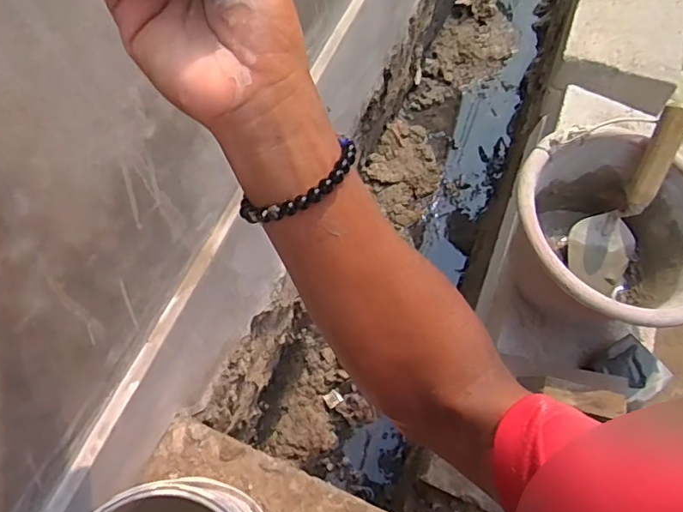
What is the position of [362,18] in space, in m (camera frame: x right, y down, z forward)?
(0.032, -0.358, 0.802)

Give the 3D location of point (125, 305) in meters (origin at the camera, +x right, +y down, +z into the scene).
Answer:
(-0.209, 0.048, 0.520)

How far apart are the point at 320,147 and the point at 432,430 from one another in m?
0.191

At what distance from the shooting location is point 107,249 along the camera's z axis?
46.6cm

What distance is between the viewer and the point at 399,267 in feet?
0.981

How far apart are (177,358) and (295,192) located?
0.426 metres

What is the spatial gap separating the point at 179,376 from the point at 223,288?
0.118 meters

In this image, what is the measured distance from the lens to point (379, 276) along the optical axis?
0.296 meters

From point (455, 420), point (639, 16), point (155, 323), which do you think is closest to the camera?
point (455, 420)

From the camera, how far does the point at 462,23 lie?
1578 millimetres

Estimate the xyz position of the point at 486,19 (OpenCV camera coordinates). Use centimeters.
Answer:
(43.3, -70.6, 158.3)

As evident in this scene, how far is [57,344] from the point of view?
44.4 cm

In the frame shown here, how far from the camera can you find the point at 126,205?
1.541 feet

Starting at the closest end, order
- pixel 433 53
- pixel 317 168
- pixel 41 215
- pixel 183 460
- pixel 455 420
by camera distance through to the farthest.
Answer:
pixel 317 168, pixel 455 420, pixel 41 215, pixel 183 460, pixel 433 53

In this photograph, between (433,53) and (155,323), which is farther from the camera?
(433,53)

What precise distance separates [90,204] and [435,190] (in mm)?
1033

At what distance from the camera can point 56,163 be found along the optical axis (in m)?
0.378

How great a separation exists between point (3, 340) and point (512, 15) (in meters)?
1.633

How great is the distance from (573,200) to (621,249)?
87mm

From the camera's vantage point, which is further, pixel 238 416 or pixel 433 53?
pixel 433 53

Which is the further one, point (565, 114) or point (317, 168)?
point (565, 114)

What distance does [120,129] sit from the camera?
0.426 metres

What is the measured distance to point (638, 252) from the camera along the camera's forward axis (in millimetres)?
677
